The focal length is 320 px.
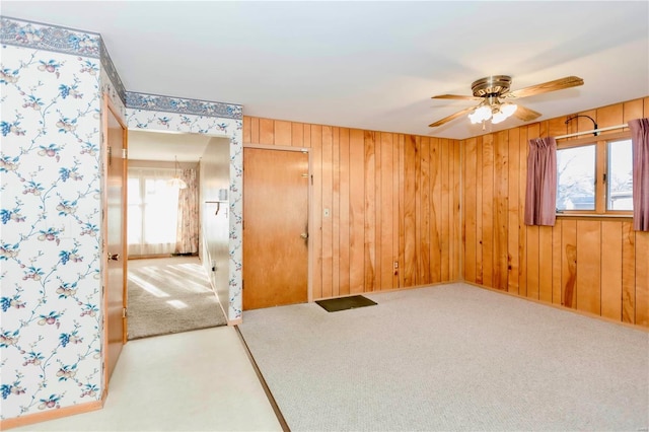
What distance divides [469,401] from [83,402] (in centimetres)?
248

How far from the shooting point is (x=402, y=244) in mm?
4949

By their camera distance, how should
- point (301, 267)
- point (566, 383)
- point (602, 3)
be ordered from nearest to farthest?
point (602, 3), point (566, 383), point (301, 267)

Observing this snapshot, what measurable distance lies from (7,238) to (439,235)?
5.05 m

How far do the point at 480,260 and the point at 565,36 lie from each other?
363cm

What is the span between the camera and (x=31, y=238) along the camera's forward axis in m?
1.92

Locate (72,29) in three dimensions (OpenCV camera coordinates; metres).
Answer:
(-1.59, -1.17, 2.02)

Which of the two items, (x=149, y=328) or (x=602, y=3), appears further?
(x=149, y=328)

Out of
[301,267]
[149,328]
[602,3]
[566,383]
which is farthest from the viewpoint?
[301,267]

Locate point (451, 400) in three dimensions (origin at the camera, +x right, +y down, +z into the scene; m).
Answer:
(0.84, 1.22, 2.12)

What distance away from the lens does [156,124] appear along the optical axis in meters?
3.19

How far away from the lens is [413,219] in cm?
505

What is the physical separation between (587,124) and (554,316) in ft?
7.41

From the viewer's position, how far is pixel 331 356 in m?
2.74

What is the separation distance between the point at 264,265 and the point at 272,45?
262cm

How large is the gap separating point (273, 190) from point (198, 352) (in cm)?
203

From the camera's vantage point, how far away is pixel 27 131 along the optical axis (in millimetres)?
1914

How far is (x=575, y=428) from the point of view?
184 centimetres

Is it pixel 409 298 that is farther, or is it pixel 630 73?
pixel 409 298

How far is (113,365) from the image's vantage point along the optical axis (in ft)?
8.40

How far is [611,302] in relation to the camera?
3.53 metres

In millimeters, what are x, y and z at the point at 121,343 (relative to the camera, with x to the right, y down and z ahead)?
(-1838, 1150, 2898)

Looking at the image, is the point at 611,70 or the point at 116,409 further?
the point at 611,70
